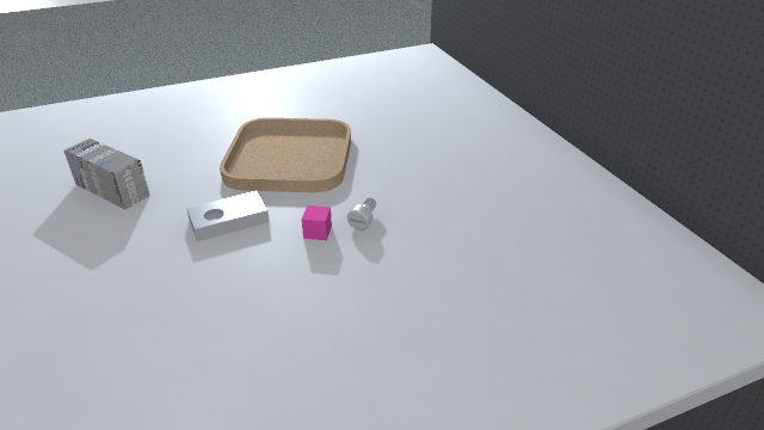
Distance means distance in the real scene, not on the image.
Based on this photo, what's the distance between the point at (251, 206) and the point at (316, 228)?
~99 millimetres

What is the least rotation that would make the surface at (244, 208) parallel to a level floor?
~0°

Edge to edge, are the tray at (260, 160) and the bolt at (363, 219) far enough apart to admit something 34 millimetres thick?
yes

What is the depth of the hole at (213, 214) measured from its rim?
~7 millimetres

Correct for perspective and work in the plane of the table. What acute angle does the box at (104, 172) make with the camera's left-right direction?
~34°

